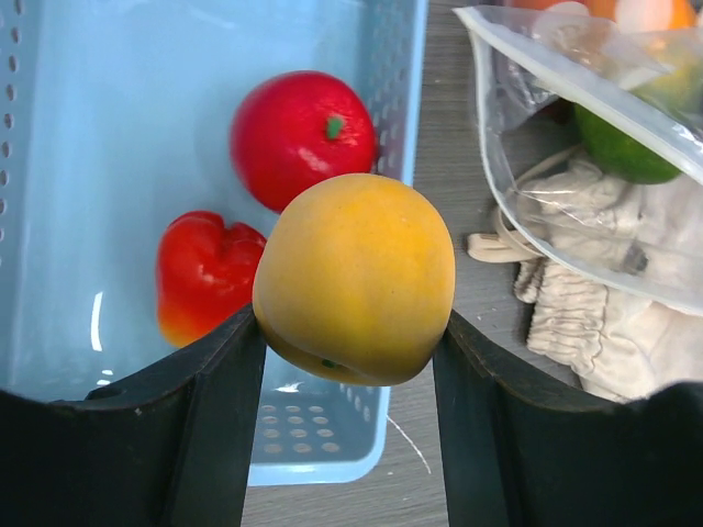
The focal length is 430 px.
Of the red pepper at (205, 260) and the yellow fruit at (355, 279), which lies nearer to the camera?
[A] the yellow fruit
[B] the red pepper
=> A
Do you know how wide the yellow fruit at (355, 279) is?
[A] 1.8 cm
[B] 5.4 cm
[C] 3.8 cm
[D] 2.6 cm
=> B
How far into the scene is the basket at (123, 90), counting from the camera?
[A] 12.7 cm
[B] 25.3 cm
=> B
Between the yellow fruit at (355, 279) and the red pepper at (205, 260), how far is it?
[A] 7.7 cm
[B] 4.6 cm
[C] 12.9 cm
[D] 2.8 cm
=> C
